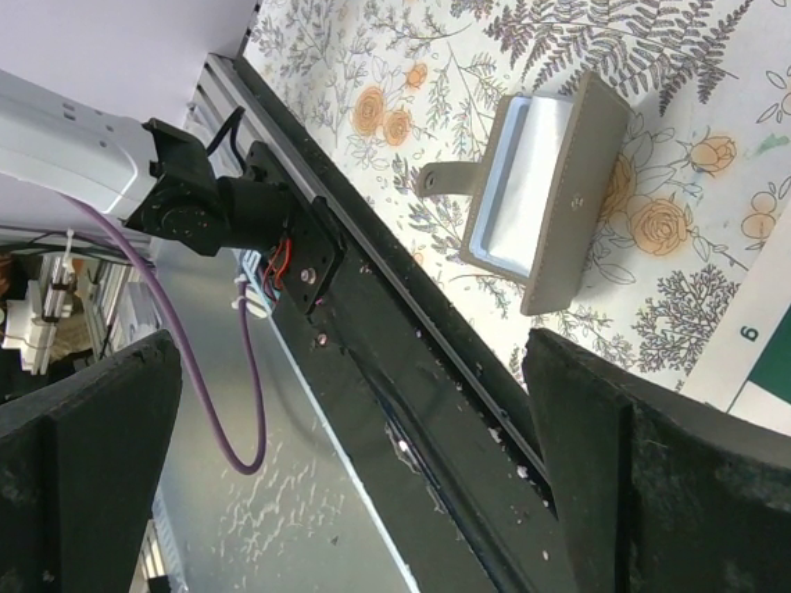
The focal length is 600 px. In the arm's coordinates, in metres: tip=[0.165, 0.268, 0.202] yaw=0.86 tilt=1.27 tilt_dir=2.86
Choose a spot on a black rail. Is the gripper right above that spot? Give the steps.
Black rail: pixel (415, 329)
Where the gripper would land: (705, 352)
Error right in the image: about -0.186 m
Error up in the image: about 0.020 m
Image right, in the arm's axes = (cos(yaw), sin(yaw)) = (cos(0.86), sin(0.86)) = (0.652, 0.758)
Image up, in the arm's axes = (-sin(yaw), cos(yaw)) = (-0.758, 0.652)
Move = error right * image right + error up * image up = -0.186 * (0.652, 0.758) + 0.020 * (-0.758, 0.652) = (-0.136, -0.128) m
New position = tip + move = (0.165, 0.268) + (-0.136, -0.128) = (0.029, 0.140) m
Distance to move = sqrt((-0.136)^2 + (-0.128)^2) = 0.187 m
Lined up (within 0.02 m)? 0.187 >= 0.02, so no
